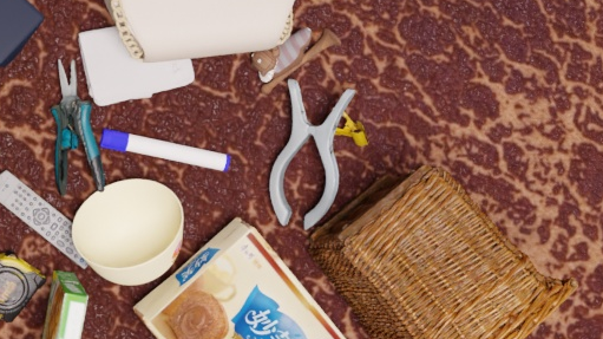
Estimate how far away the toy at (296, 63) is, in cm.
119.3
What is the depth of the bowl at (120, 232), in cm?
114.7
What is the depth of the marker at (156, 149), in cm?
118.3
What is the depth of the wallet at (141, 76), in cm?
117.3
